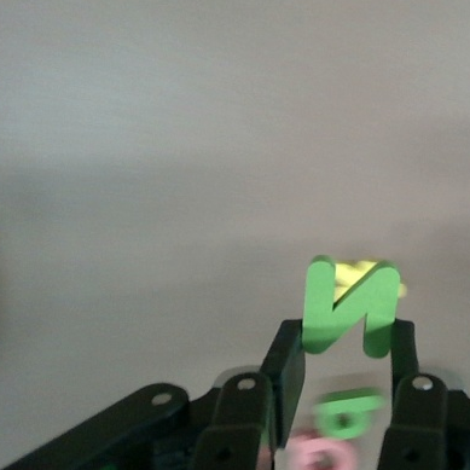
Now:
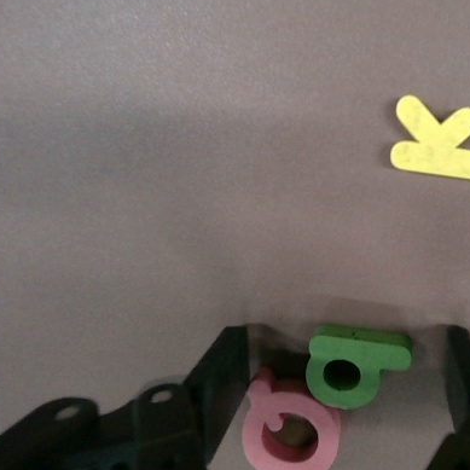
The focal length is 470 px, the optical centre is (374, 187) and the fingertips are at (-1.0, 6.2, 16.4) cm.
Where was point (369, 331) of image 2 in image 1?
[354, 392]
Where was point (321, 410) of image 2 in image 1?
[335, 445]
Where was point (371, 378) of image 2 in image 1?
[360, 419]
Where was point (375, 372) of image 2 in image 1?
[361, 415]
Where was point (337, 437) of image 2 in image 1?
[348, 459]
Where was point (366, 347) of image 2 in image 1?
[353, 402]
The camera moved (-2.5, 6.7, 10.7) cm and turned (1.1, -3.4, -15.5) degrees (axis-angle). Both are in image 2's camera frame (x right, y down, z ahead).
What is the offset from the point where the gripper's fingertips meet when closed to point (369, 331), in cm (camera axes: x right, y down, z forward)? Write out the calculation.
Same point in image 1: (354, 392)
Lens distortion: small
Corrected for the turn = (354, 392) rotated by (-1.1, 3.4, 15.5) degrees = (326, 393)
Shift in y = 393 - 331 = 62 px
Pixels from centre = 393 - 187 = 206 px
Depth = (focal length * move down - pixels from centre * move ahead) / shift = (470 * 6.7 - 206 * 10.7) / 62 = (3149 - 2204.2) / 62 = 944.8 / 62 = 15.2 cm
Right of the camera = (x - centre x) * depth / focal length = (369 - 374) * 15.2 / 470 = -0.2 cm
Down from the camera = (y - centre y) * depth / focal length = (331 - 187) * 15.2 / 470 = 4.7 cm
From the fingertips = (right, down, depth) - fingertips = (-0.2, 4.7, 15.2) - (-1.0, 6.2, 16.4) = (0.8, -1.5, -1.2) cm
If I closed now, would that point be between the fingertips? maybe
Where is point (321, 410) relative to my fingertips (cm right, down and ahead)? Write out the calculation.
Same point in image 1: (335, 445)
Lens distortion: small, but the shift is too small to rely on once the turn is undone
Estimated depth: about 15.0 cm
Right of the camera = (x - centre x) * depth / focal length = (321 - 374) * 15.0 / 470 = -1.7 cm
Down from the camera = (y - centre y) * depth / focal length = (410 - 187) * 15.0 / 470 = 7.1 cm
From the fingertips = (right, down, depth) - fingertips = (-1.7, 7.1, 15.0) - (-1.0, 6.2, 16.4) = (-0.7, 0.9, -1.4) cm
If I closed now, would that point be between the fingertips? yes
